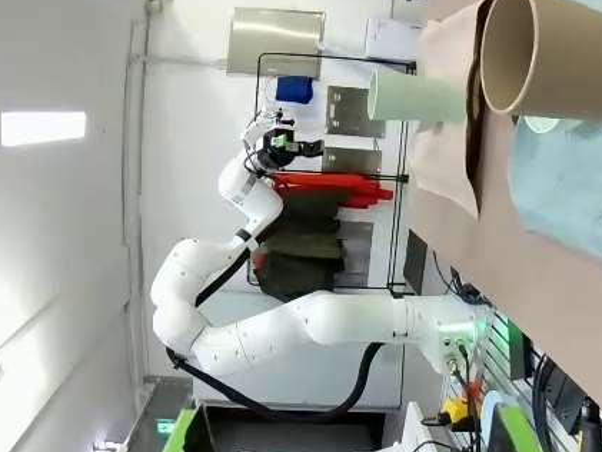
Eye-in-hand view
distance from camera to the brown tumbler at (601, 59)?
around 0.9 ft
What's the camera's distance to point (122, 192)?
around 13.6 ft
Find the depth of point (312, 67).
around 14.1 ft
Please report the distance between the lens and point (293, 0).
around 13.7 ft
